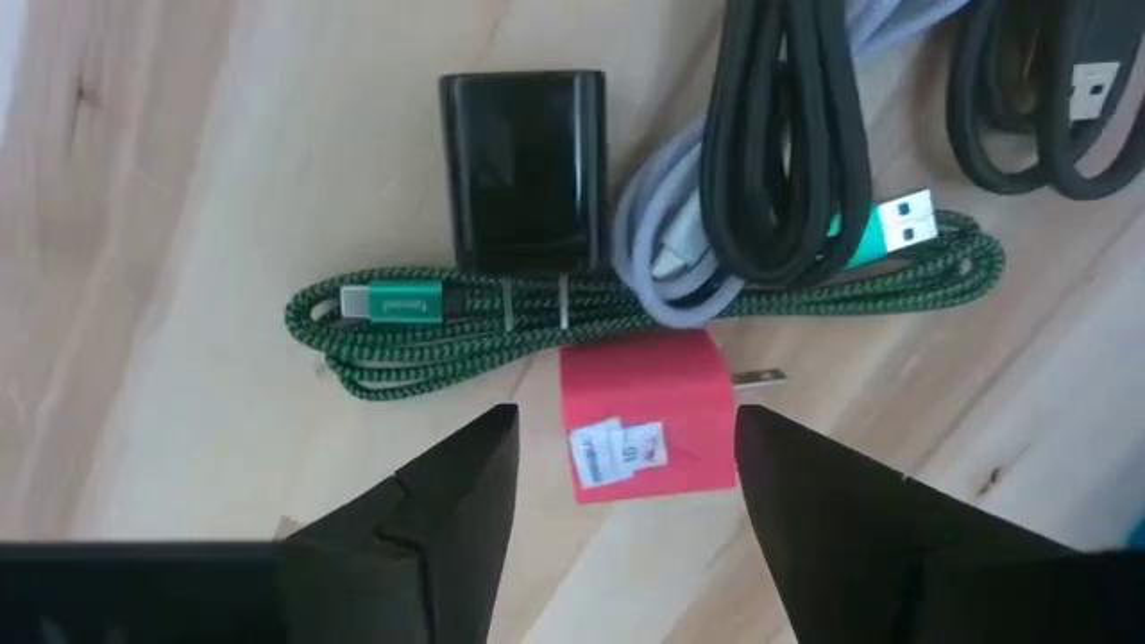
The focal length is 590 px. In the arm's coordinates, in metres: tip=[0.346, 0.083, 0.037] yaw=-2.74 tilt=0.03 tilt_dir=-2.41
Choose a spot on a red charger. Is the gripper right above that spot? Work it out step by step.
Red charger: pixel (648, 426)
Where the gripper would land: (617, 365)
Offset right in the picture ≈ 0.007 m
Offset up in the picture ≈ -0.013 m
Picture right, in the arm's axes = (cos(yaw), sin(yaw)) = (cos(-2.74), sin(-2.74)) = (-0.920, -0.391)
Picture up, in the arm's axes = (-sin(yaw), cos(yaw)) = (0.391, -0.920)
Move = offset right × picture right + offset up × picture up = 0.007 × (-0.920, -0.391) + (-0.013) × (0.391, -0.920) = (-0.012, 0.009) m
Goal = tip + move = (0.346, 0.083) + (-0.012, 0.009) = (0.334, 0.092) m
Distance to move = √((-0.012)² + 0.009²) = 0.015 m
Lined up (within 0.02 m)? 0.015 < 0.02, so yes
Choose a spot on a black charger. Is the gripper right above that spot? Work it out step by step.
Black charger: pixel (523, 165)
Where the gripper would land: (617, 365)
Offset right in the picture ≈ -0.021 m
Offset up in the picture ≈ 0.046 m
Picture right, in the arm's axes = (cos(yaw), sin(yaw)) = (cos(-2.74), sin(-2.74)) = (-0.920, -0.391)
Picture up, in the arm's axes = (-sin(yaw), cos(yaw)) = (0.391, -0.920)
Move = offset right × picture right + offset up × picture up = -0.021 × (-0.920, -0.391) + 0.046 × (0.391, -0.920) = (0.037, -0.034) m
Goal = tip + move = (0.346, 0.083) + (0.037, -0.034) = (0.383, 0.049) m
Distance to move = √(0.037² + (-0.034)²) = 0.050 m
Lined up (within 0.02 m)? 0.050 ≥ 0.02, so no
